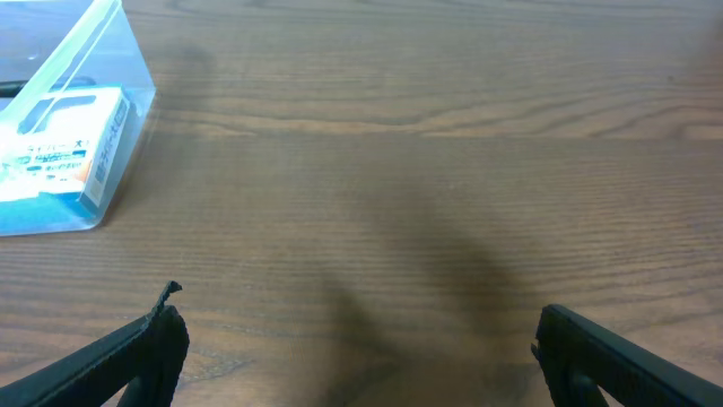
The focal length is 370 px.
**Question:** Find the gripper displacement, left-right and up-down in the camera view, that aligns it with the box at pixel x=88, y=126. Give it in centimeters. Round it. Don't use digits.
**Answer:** twenty centimetres left; one centimetre up

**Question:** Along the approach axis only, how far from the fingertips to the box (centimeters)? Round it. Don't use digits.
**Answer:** twenty centimetres

